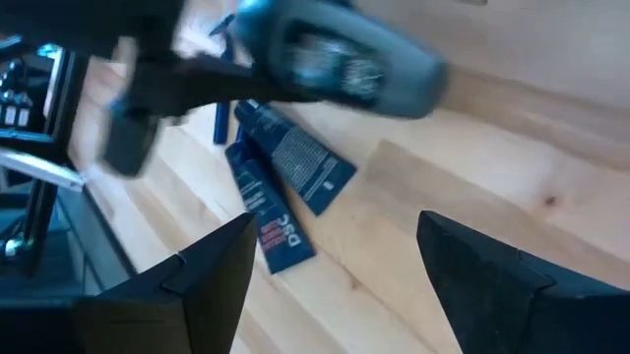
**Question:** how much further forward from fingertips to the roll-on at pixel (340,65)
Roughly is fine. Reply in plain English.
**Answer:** The along-axis distance from the fingertips to the roll-on at pixel (340,65) works out to 5 cm.

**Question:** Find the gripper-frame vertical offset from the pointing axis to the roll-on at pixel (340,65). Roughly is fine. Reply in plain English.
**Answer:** For the arm to point straight at the roll-on at pixel (340,65), its up/down shift in the end effector's frame is 5 cm up.

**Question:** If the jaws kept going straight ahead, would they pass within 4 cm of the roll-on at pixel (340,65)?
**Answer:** No.

